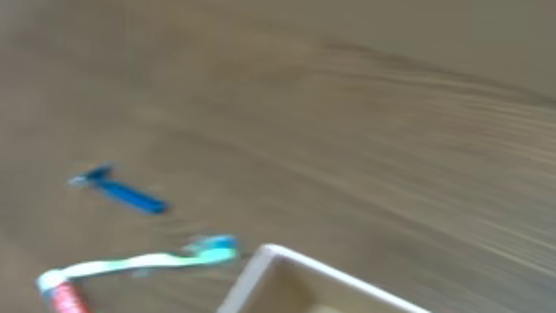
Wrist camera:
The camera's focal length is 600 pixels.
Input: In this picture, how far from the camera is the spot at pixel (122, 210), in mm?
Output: Somewhere near 650 mm.
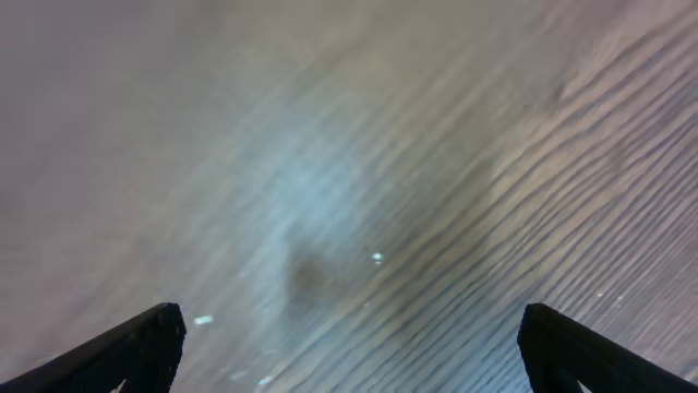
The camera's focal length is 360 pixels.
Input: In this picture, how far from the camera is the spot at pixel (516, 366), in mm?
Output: Somewhere near 210 mm.
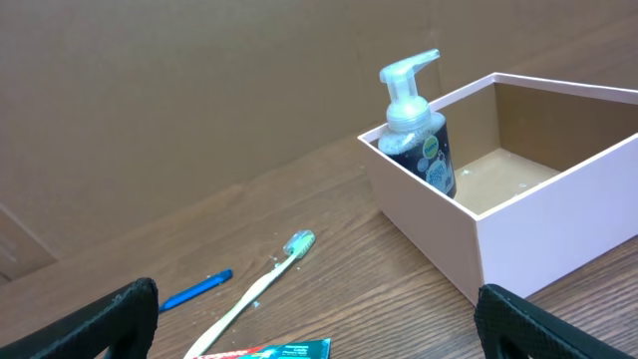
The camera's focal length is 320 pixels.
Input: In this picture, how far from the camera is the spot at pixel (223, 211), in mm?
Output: Somewhere near 543 mm.
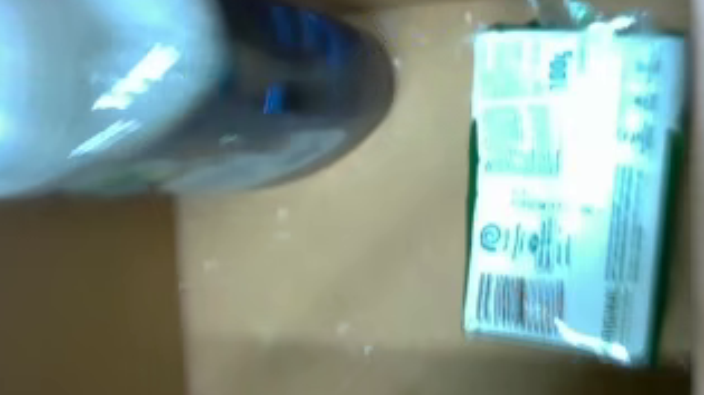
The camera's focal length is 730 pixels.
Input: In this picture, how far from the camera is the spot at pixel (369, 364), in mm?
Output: Somewhere near 250 mm.
